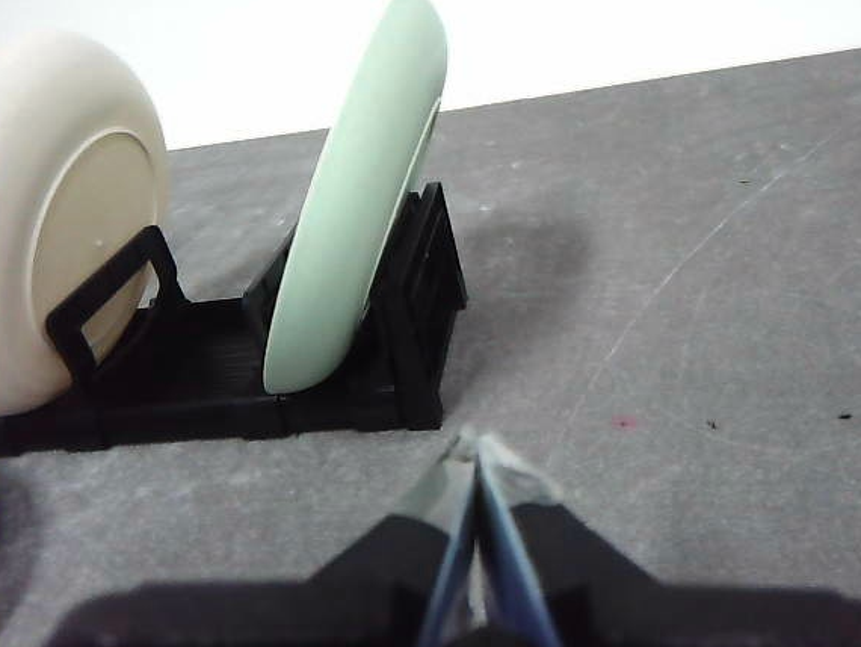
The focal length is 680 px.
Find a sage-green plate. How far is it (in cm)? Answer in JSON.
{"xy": [378, 139], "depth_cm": 24.0}
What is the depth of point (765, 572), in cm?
23.3
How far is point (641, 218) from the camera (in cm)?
46.5
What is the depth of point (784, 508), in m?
0.252
